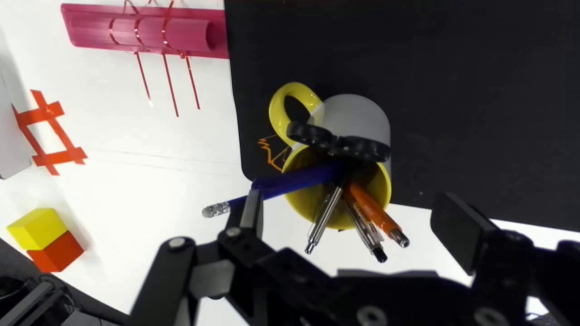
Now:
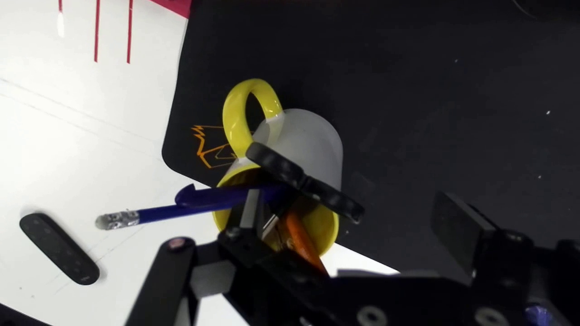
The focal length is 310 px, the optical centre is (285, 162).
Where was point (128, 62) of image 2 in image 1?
[199, 109]
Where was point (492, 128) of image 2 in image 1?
[530, 45]
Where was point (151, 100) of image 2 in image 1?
[223, 131]
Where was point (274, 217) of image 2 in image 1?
[338, 189]
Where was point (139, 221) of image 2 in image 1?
[230, 208]
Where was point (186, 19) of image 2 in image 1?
[227, 59]
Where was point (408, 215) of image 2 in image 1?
[477, 158]
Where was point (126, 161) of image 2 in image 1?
[219, 186]
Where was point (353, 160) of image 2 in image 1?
[401, 124]
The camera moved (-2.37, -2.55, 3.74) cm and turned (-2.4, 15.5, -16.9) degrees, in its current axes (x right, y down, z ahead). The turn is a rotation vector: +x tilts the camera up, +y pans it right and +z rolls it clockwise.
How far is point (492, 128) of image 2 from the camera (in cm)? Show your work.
Match in image 1: (530, 45)
Lens distortion: small
With the camera's turn undone = (530, 45) rotated by (2.4, -15.5, 16.9) degrees = (438, 104)
Shift in x = 438 - 492 = -54 px
Pixels from centre = 438 - 285 = 153 px
Depth = (focal length * move right - pixels from centre * move ahead) / shift = (310 * (-2.37) - 153 * 3.74) / (-54) = (-734.7 - 572.22) / (-54) = -1306.92 / (-54) = 24.2 cm
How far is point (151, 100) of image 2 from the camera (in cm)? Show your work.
Match in image 1: (223, 131)
Lens distortion: small
With the camera's turn undone = (223, 131) rotated by (2.4, -15.5, 16.9) degrees = (144, 83)
Shift in y = 83 - 100 = -17 px
Pixels from centre = 83 - 162 = -79 px
Depth = (focal length * move down - pixels from centre * move ahead) / shift = (310 * (-2.55) - (-79) * 3.74) / (-17) = (-790.5 - (-295.46)) / (-17) = -495.04 / (-17) = 29.1 cm
